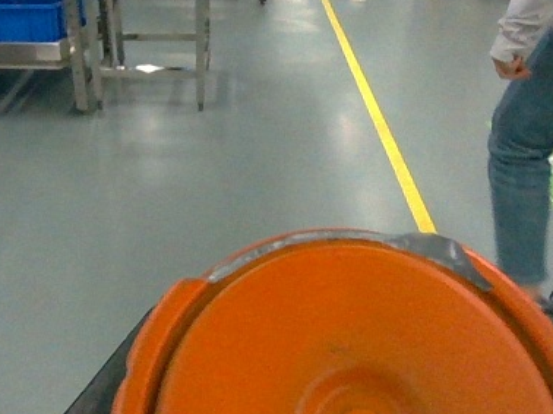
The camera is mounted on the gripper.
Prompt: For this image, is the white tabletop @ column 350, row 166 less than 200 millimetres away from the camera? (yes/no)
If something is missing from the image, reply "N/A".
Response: N/A

